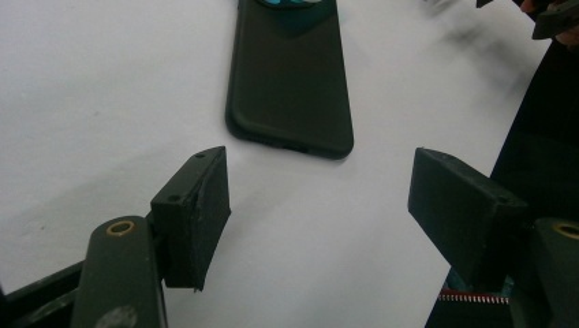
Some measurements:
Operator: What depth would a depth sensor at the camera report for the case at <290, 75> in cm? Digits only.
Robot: 18.2
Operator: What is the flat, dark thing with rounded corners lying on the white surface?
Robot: A phone in a dark case
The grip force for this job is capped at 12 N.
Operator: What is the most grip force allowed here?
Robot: 12 N
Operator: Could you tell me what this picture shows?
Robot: A phone in a dark case lies on a white surface in front of two black gripper fingers, with part of another dark mechanism at the top right.
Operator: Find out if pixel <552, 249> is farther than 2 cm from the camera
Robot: Yes.
